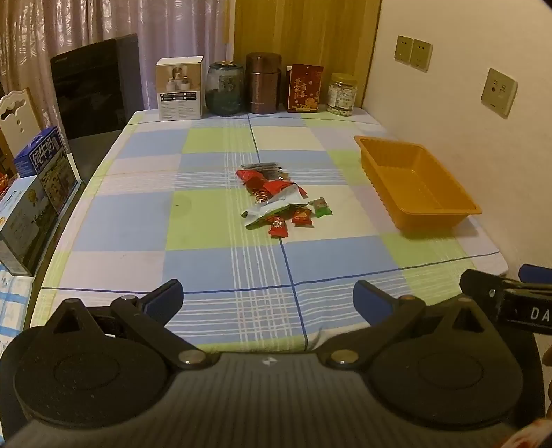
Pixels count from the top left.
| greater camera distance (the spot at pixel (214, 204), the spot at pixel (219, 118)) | The spot at pixel (219, 118). |
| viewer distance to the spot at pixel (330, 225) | 436 mm. |
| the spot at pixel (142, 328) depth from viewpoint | 69 mm. |
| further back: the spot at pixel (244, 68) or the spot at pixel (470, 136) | The spot at pixel (244, 68). |
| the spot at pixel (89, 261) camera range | 325 mm. |
